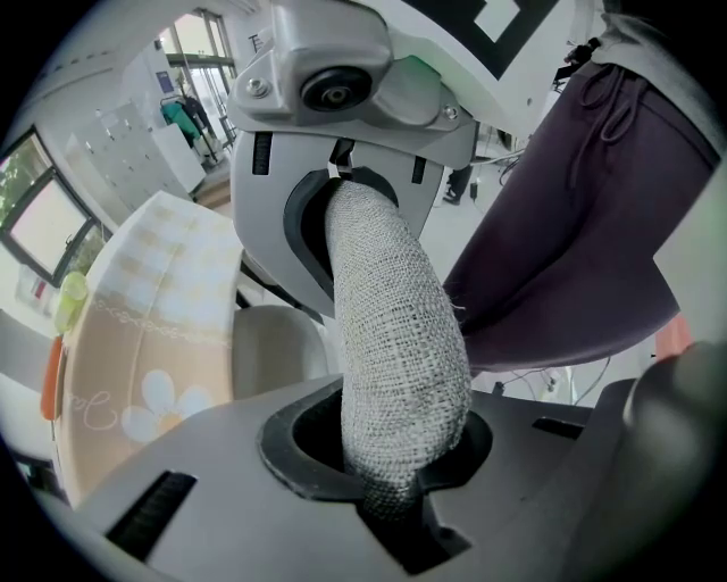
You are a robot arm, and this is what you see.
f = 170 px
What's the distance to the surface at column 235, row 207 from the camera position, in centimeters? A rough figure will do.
About 7 centimeters
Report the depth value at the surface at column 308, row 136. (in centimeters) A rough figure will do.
About 6 centimeters
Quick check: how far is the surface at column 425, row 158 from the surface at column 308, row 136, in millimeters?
About 70 millimeters
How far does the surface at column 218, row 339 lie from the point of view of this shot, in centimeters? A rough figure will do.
About 27 centimeters
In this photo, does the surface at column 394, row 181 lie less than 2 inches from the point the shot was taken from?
No
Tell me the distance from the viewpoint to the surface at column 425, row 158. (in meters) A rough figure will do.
About 0.09 meters
